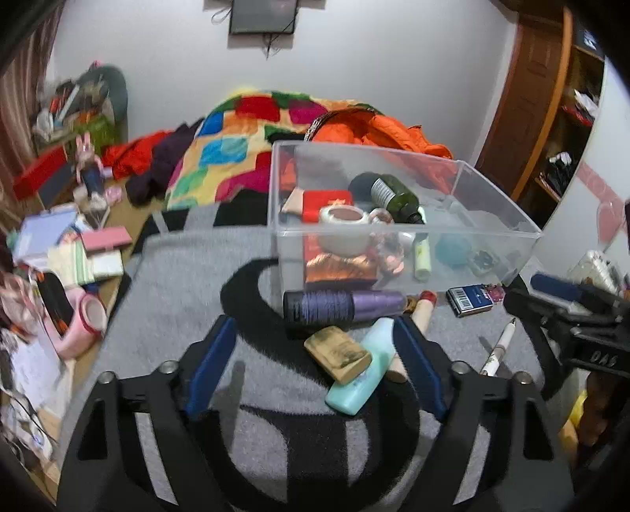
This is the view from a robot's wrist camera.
How far back from the lens is pixel (428,123)?
~1678 mm

How much distance separates the camera from pixel (415,197)?
~241 mm

From this vantage point, how far off is pixel (261,255)?
~208 mm

